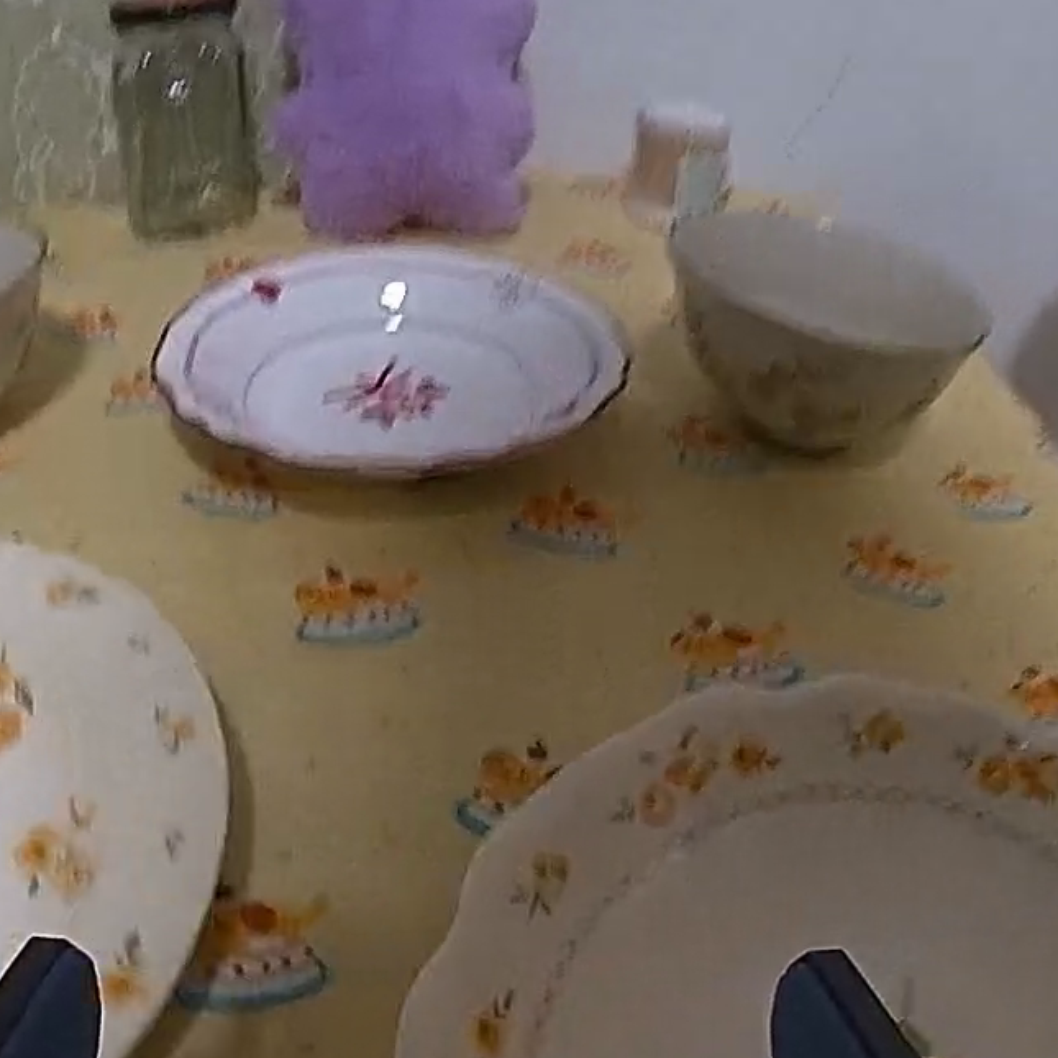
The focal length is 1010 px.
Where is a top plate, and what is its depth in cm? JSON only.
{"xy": [361, 360], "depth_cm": 39.8}
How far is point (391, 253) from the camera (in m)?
0.421
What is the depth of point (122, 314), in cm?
45.0
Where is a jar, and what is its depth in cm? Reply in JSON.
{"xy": [179, 71], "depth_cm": 44.4}
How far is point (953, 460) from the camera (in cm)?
37.5
